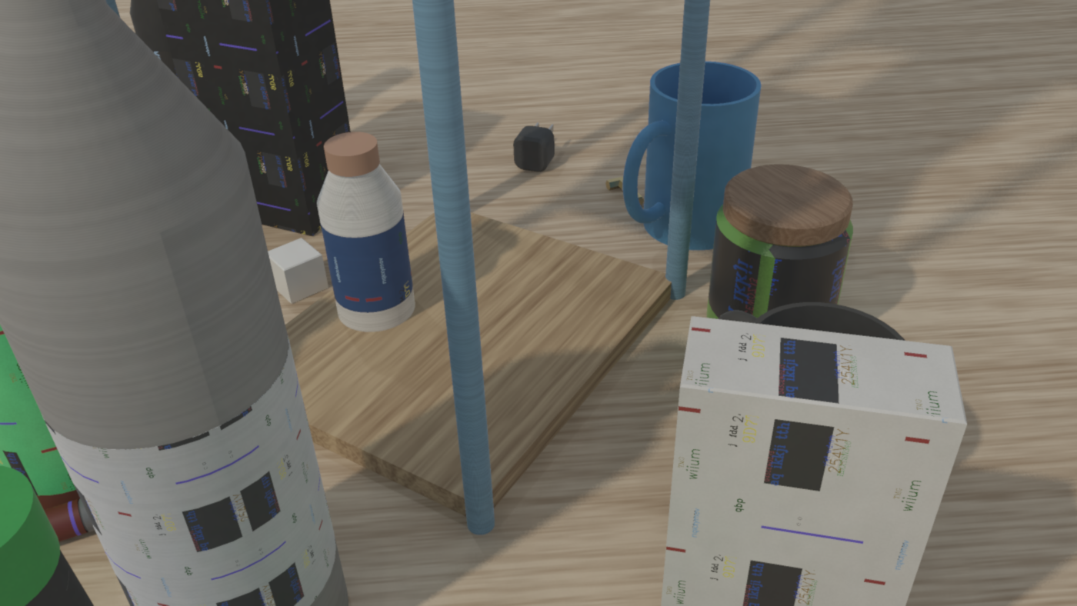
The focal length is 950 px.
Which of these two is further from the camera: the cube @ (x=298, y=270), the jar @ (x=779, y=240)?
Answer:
the cube
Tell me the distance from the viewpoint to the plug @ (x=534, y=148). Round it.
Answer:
76 centimetres
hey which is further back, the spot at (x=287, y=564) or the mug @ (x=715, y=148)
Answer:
the mug @ (x=715, y=148)
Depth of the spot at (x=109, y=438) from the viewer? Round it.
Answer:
31 centimetres
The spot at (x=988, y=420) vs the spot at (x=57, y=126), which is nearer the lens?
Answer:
the spot at (x=57, y=126)
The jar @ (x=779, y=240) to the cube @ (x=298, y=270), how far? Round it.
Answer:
31 centimetres
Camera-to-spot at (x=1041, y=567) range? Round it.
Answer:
45 centimetres
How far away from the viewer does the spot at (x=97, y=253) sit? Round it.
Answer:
27 centimetres
